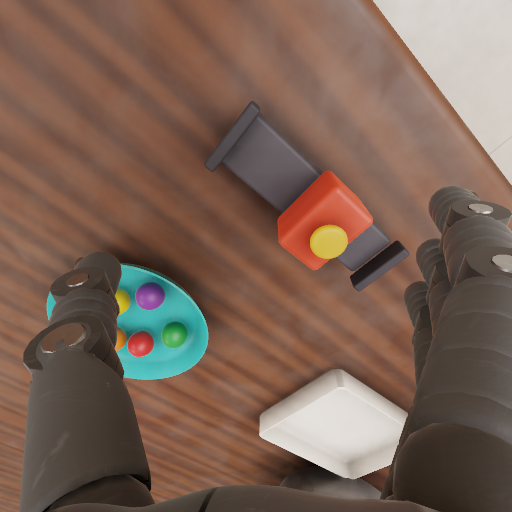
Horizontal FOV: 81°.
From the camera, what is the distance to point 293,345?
1.076 ft

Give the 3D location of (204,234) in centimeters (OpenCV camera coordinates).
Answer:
(-4.5, -1.9, 25.8)

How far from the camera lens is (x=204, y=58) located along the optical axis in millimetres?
191

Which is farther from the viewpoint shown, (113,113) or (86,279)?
(113,113)

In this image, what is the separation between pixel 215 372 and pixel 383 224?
0.824 feet

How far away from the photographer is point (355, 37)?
0.183 m

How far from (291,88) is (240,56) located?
3.8 centimetres

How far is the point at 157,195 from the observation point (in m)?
0.241

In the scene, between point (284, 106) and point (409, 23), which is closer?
point (284, 106)

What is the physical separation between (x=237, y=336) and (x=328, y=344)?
0.099 m

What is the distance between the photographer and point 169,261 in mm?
275

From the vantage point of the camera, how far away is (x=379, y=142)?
0.214m

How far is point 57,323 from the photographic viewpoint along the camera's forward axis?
0.306 feet

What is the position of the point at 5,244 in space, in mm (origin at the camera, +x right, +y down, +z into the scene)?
(-227, -10, 271)

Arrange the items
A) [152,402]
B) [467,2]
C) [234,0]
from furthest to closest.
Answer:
1. [467,2]
2. [152,402]
3. [234,0]

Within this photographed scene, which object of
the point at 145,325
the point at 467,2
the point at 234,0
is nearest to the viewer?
the point at 234,0

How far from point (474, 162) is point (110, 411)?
26.7 centimetres

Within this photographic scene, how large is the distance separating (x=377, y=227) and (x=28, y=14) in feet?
0.876

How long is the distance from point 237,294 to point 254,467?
0.356 m

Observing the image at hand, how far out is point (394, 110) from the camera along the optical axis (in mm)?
203

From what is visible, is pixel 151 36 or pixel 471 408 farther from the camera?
pixel 151 36

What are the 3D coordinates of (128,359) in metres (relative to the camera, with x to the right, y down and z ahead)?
(-0.140, 0.113, 0.327)

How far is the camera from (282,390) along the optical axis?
37.1 centimetres
